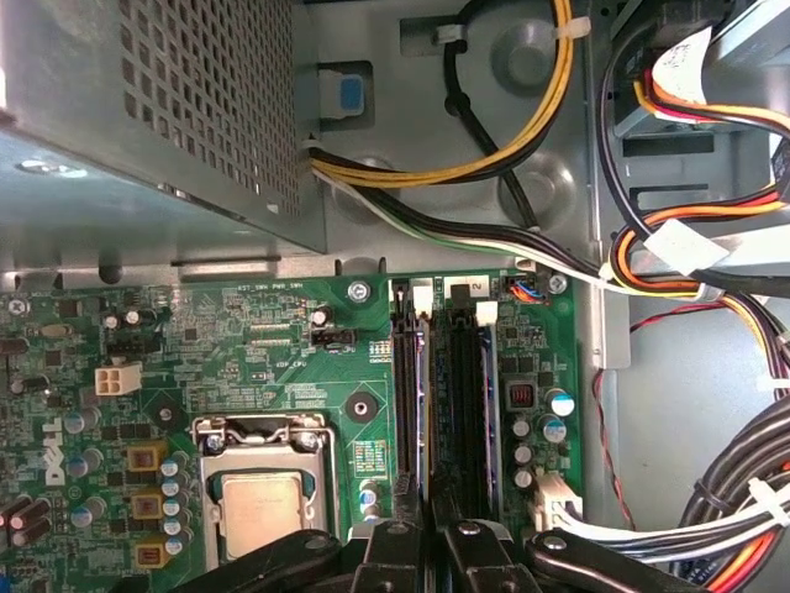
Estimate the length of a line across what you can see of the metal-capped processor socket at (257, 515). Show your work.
Actual size ≈ 2.9 cm
Endpoints: (223, 517), (302, 513)
Size in pixels = √((302 - 223)² + (517 - 513)²) = 79 px
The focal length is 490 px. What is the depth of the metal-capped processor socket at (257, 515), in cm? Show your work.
Depth = focal length · actual size / size in pixels = 490 · 2.9 / 79 = 18.0 cm
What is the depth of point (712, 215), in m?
0.126
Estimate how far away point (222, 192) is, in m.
0.091
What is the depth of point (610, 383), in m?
0.189
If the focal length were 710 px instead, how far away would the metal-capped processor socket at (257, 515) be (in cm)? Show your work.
Depth = focal length · actual size / size in pixels = 710 · 2.9 / 79 = 26.1 cm
